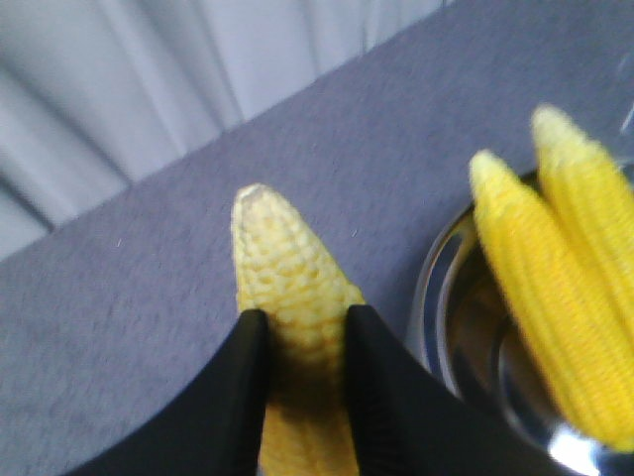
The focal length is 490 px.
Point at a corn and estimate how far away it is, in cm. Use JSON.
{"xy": [580, 347], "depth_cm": 26.8}
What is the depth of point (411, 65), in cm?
56.6
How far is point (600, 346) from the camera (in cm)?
26.8
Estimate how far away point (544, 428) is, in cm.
32.3
